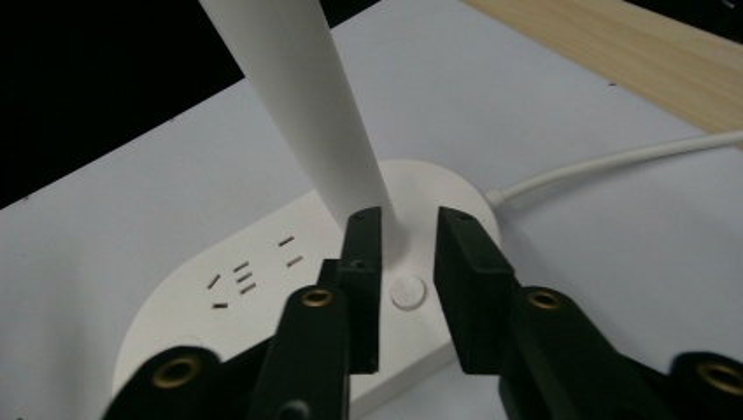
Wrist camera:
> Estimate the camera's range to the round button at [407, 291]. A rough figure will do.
Approximately 15 cm
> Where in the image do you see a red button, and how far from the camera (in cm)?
Not visible
